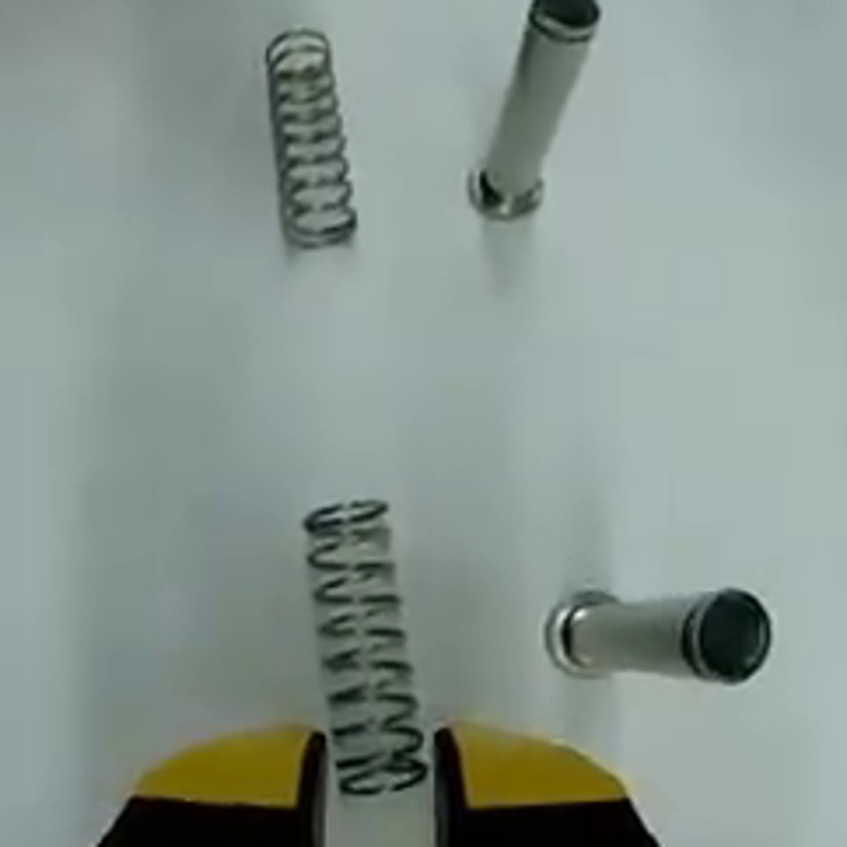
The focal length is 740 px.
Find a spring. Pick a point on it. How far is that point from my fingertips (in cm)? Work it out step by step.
Where the fingertips would meet: at (374, 754), depth ≈ 12.5 cm
Spring: at (376, 736), depth ≈ 12.2 cm
Ahead = object depth - fingertip depth = 12.2 - 12.5 = -0.3 cm
Right of the fingertips ≈ 0.0 cm
Down from the fingertips ≈ -0.5 cm
Straight-line distance = √(ahead² + right² + down²) = √((-0.3)² + 0.0² + (-0.5)²) = 0.6 cm
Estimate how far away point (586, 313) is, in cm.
14.7
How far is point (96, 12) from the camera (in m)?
0.173
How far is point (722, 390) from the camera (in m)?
0.143
